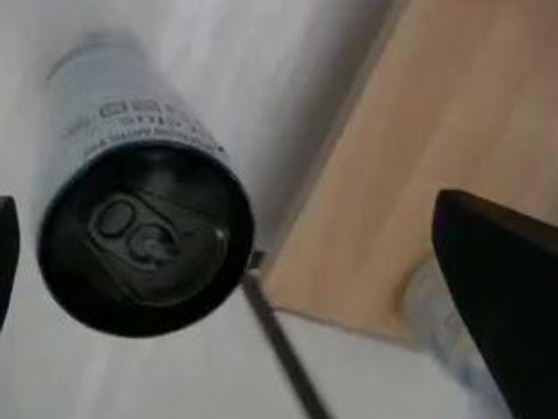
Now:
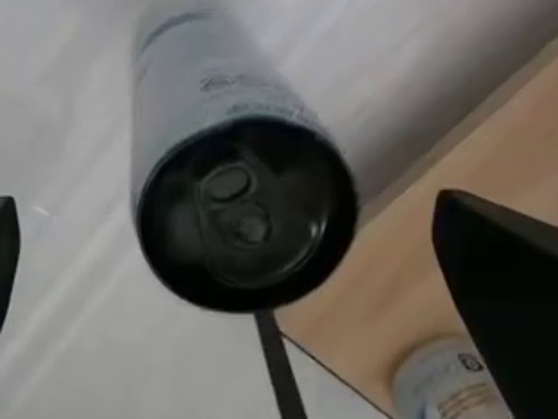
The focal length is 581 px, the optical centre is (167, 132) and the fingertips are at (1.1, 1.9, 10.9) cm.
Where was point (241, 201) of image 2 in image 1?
[132, 231]
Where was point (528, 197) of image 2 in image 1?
[450, 117]
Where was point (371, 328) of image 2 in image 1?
[362, 271]
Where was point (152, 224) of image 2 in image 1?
[54, 268]
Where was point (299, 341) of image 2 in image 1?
[299, 308]
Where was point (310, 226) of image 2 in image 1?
[216, 232]
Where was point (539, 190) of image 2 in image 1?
[458, 105]
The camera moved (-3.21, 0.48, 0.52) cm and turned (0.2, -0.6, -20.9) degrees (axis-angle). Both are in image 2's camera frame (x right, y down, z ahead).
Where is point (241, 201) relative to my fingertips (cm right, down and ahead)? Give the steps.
Same point in image 1: (132, 231)
Lens distortion: small
Without the rotation = (132, 231) rotated by (-0.2, 0.6, 20.9) degrees = (105, 215)
Shift in x = 105 - 241 = -136 px
Pixels from centre = 105 - 167 = -62 px
Depth = (focal length * move right - pixels from centre * move ahead) / shift = (581 * (-3.21) - (-62) * 0.52) / (-136) = (-1865.01 - (-32.24)) / (-136) = -1832.77 / (-136) = 13.5 cm
Right of the camera = (x - centre x) * depth / focal length = (241 - 167) * 13.5 / 581 = 1.7 cm
Down from the camera = (y - centre y) * depth / focal length = (201 - 132) * 13.5 / 581 = 1.6 cm
Offset = (right, down, depth) - fingertips = (1.7, 1.6, 13.5) - (1.1, 1.9, 10.9) = (0.6, -0.3, 2.6) cm
Would the fingertips close on that exact spot? no
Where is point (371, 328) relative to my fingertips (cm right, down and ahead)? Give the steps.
Same point in image 1: (362, 271)
Lens distortion: small
Without the rotation = (362, 271) rotated by (-0.2, 0.6, 20.9) degrees = (306, 335)
Shift in x = 306 - 371 = -65 px
Pixels from centre = 306 - 167 = 139 px
Depth = (focal length * move right - pixels from centre * move ahead) / shift = (581 * (-3.21) - 139 * 0.52) / (-65) = (-1865.01 - 72.28) / (-65) = -1937.29 / (-65) = 29.8 cm
Right of the camera ~ 10.5 cm
Down from the camera ~ 10.2 cm
Offset = (right, down, depth) - fingertips = (10.5, 10.2, 29.8) - (1.1, 1.9, 10.9) = (9.4, 8.3, 18.9) cm
Would the fingertips close on that exact spot? no
